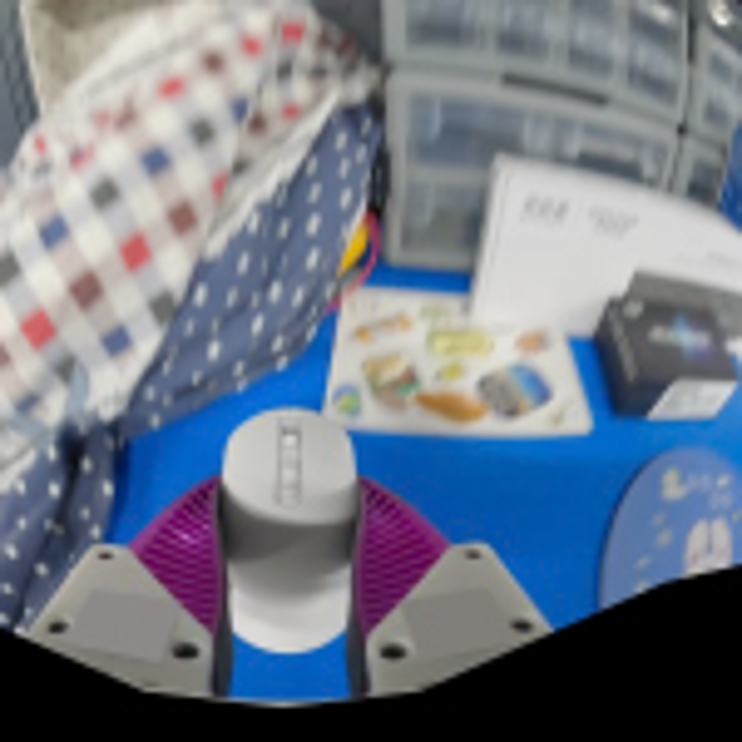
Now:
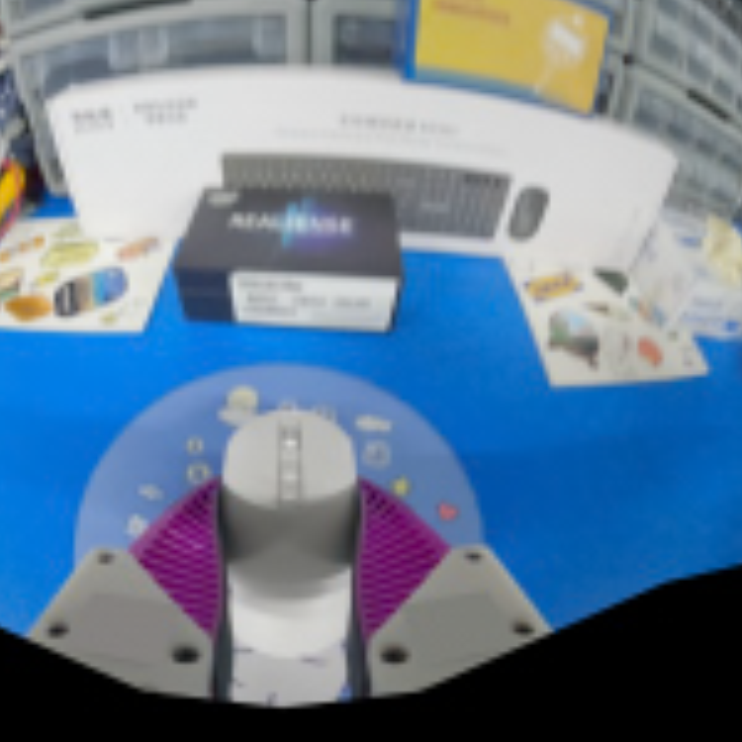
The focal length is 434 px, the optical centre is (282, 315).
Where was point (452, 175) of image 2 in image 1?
[739, 299]
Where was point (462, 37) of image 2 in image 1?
out of view
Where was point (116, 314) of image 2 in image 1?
[559, 415]
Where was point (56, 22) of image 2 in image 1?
[463, 70]
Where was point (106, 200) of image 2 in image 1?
[517, 291]
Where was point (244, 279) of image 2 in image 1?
[676, 387]
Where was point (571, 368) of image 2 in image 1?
out of view
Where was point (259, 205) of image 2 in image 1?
[660, 319]
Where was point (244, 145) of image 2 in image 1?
[650, 265]
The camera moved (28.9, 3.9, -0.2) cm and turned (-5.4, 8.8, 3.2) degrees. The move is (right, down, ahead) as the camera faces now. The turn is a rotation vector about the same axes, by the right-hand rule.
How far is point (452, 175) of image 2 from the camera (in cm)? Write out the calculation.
Same point in image 1: (739, 299)
Lens distortion: too large to triangulate
Depth by eye ≈ 29.0 cm
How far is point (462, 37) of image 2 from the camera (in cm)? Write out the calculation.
Same point in image 1: out of view, so can't triangulate
Depth by eye ≈ 21.5 cm
